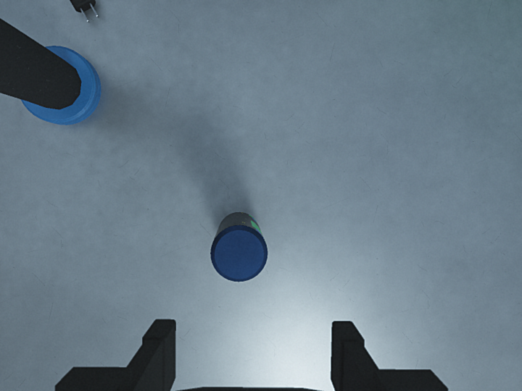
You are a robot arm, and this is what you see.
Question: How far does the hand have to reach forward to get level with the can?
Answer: 17.9cm

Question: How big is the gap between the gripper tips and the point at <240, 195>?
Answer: 31.7cm

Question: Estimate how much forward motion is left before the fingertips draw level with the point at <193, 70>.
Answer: 30.9cm

